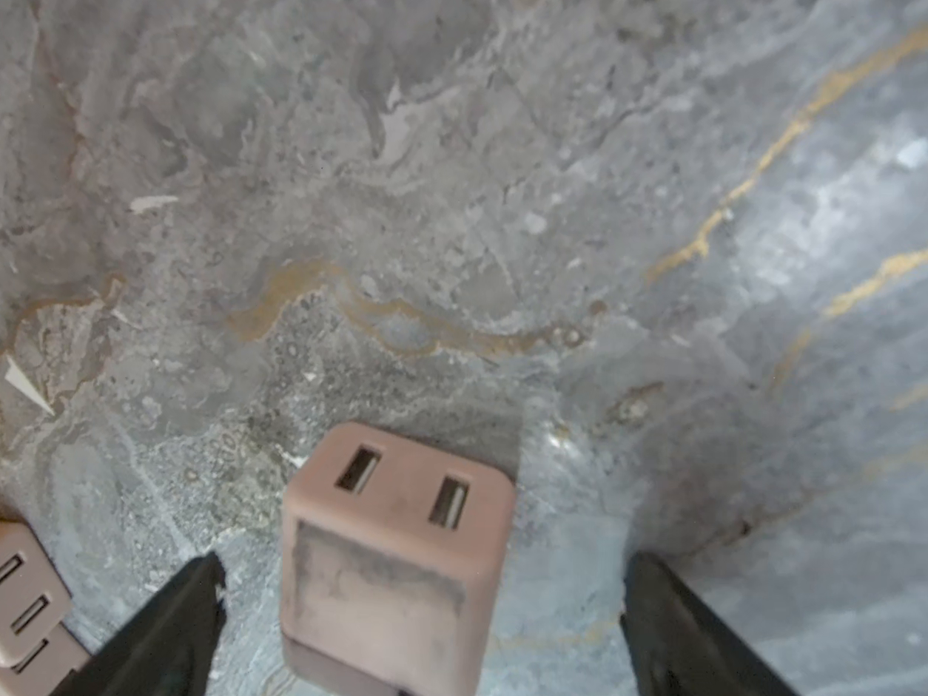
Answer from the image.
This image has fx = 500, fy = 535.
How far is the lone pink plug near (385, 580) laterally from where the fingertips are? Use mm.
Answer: left: 9 millimeters
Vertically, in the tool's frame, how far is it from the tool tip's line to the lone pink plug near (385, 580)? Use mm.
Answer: up: 9 millimeters
